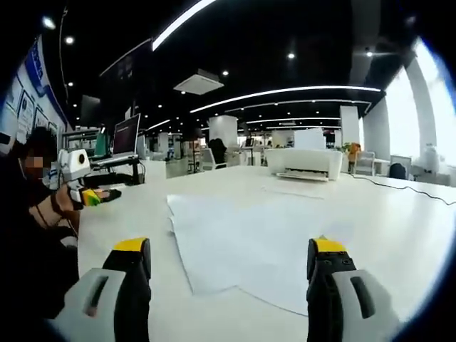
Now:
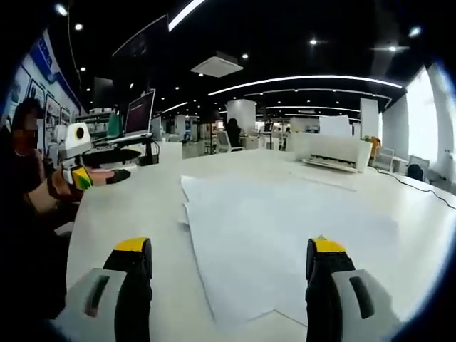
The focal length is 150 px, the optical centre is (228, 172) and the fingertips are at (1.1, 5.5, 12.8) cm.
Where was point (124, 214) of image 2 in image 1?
[120, 226]
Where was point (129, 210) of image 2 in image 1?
[124, 224]
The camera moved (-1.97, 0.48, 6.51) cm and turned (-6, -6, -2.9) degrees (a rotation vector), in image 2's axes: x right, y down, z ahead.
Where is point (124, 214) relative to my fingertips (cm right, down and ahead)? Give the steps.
In image 1: (120, 226)
Lens distortion: too large to triangulate
Depth ≈ 21.7 cm
Right of the camera ≈ -18.9 cm
Down from the camera ≈ 7.5 cm
Offset = (right, down, depth) - fingertips = (-18.9, 7.5, 21.7) - (1.1, 5.5, 12.8) = (-20.0, 2.0, 8.9) cm
Would the fingertips close on that exact spot? no
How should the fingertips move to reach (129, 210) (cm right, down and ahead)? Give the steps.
In image 1: (124, 224)
Lens distortion: too large to triangulate
Depth ≈ 23.2 cm
Right of the camera ≈ -18.7 cm
Down from the camera ≈ 7.1 cm
Offset = (right, down, depth) - fingertips = (-18.7, 7.1, 23.2) - (1.1, 5.5, 12.8) = (-19.8, 1.6, 10.4) cm
Would the fingertips close on that exact spot? no
